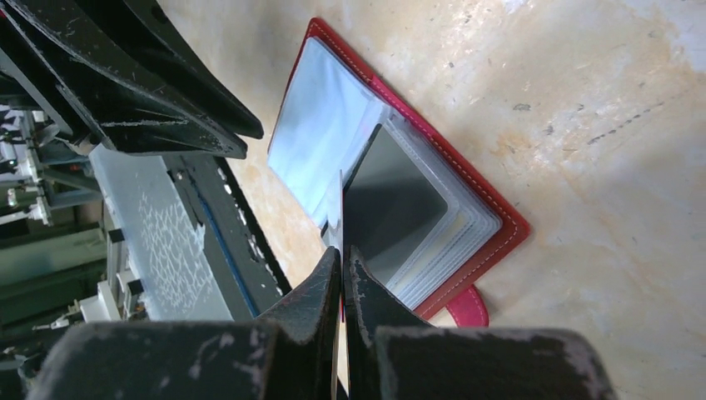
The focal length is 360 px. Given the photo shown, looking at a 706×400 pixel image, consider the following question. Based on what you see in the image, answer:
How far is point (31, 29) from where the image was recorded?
15.9cm

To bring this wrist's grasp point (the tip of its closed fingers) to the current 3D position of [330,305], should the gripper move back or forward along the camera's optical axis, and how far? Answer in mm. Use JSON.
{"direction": "back", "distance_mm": 63}

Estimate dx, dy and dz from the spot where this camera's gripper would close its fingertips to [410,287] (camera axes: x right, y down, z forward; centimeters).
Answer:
(3.1, 2.0, 2.1)

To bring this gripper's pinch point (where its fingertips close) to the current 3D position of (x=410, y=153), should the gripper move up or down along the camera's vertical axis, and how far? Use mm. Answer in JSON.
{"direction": "up", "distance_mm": 41}

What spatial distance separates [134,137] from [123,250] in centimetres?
67.4

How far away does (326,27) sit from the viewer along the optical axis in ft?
0.64

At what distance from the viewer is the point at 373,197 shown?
0.18 metres

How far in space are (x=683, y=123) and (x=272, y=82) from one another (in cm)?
21.6

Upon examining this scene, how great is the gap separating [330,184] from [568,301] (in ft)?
0.41

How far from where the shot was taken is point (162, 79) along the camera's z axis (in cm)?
19.9

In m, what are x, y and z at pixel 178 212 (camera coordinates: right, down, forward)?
(-0.215, 0.012, 0.441)

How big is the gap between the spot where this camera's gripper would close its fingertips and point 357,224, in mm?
38

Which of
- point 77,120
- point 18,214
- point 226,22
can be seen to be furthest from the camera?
point 18,214

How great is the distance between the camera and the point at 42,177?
2727mm

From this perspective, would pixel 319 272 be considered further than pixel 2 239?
No

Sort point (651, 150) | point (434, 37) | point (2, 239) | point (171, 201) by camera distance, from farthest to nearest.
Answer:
point (2, 239) → point (171, 201) → point (434, 37) → point (651, 150)

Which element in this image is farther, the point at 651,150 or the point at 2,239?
the point at 2,239

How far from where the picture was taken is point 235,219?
339mm

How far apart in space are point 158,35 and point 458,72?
0.16m

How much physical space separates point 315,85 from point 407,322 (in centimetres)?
15.3

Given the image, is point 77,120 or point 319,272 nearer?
point 319,272

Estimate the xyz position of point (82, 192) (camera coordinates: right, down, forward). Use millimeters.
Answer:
(-2635, -93, 3456)

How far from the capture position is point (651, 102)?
0.348 ft

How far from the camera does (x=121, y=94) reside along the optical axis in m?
0.19

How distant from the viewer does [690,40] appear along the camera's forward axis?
9.7 centimetres

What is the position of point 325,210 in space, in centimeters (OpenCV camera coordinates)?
(-1.6, 0.5, 21.5)

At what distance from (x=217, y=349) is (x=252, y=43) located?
0.856 ft
